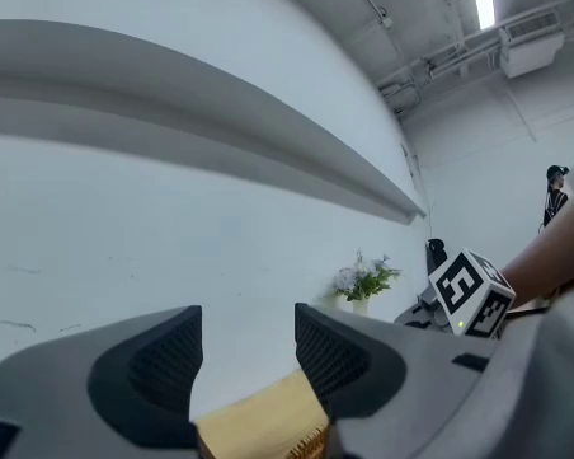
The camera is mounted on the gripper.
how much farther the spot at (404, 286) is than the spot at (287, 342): 102.2 centimeters.
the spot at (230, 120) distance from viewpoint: 46.4 centimeters.
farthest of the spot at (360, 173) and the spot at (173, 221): The spot at (360, 173).
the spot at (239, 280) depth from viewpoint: 44.9 centimeters.
